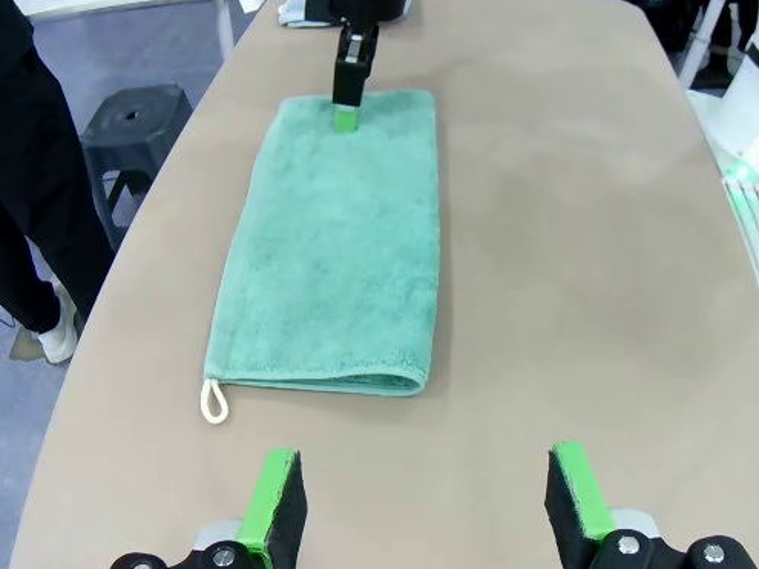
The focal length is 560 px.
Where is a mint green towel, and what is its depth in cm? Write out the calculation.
Location: (335, 247)
Edge pixels: (232, 243), (439, 243)
Size in the image = 439 − 232 = 207 px
Real size ≈ 17.8 cm
Depth = focal length × real size / size in the image = 560 × 17.8 / 207 = 48.2 cm
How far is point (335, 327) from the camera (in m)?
0.418
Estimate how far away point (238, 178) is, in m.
0.504
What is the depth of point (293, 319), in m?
0.420
